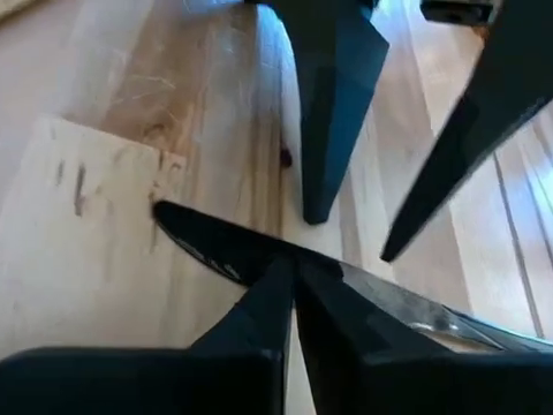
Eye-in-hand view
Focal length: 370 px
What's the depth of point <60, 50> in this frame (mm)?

104 mm or so.

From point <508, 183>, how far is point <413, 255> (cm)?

Somewhere around 11.2 cm.

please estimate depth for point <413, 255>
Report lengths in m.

0.151 m or so.

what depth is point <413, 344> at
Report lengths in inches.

2.4 in.

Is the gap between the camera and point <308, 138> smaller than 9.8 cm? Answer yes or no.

No.

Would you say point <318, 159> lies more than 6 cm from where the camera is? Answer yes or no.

Yes.

